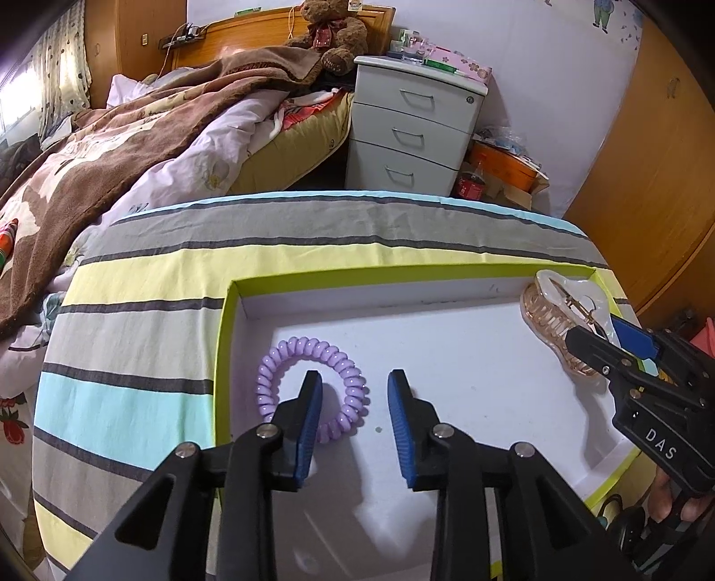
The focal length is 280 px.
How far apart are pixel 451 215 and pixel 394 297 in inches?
4.81

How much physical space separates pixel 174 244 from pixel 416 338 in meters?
0.18

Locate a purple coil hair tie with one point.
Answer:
(353, 391)

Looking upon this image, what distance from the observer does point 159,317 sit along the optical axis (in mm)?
139

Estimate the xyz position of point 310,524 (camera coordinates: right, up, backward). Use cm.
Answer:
(-1.9, -9.4, -9.1)

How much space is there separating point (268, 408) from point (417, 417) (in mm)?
66

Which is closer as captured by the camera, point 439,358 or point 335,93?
point 439,358

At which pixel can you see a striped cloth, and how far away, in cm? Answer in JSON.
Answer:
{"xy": [133, 313], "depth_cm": 13.7}

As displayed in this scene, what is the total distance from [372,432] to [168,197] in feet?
1.34

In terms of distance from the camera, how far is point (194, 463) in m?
0.06

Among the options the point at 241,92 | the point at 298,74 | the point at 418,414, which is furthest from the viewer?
the point at 298,74

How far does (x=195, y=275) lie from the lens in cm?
15.9

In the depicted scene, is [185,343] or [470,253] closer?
[185,343]

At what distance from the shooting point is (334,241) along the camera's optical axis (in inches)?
7.35

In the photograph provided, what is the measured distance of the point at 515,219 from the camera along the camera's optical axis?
0.24 metres

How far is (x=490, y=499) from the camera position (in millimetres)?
100

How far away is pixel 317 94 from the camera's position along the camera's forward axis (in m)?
0.68

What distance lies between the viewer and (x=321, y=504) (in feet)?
0.32

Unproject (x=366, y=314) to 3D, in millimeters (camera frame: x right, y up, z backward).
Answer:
(7, -4, -153)
